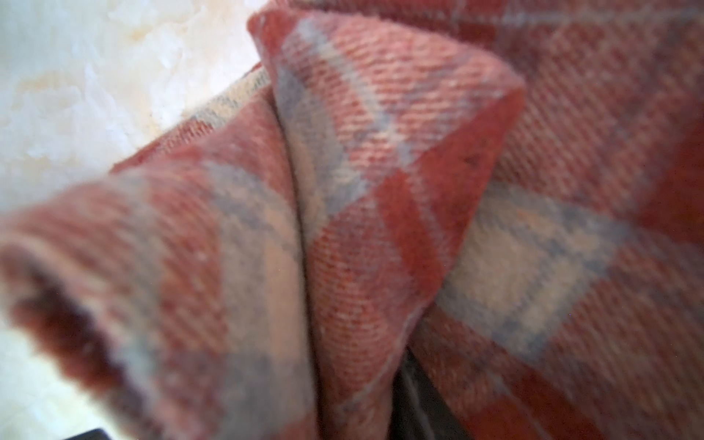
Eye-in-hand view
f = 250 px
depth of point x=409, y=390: 68 mm
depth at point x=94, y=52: 153 mm
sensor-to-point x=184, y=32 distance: 134 mm
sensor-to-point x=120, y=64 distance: 148 mm
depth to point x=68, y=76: 162 mm
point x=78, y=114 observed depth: 162 mm
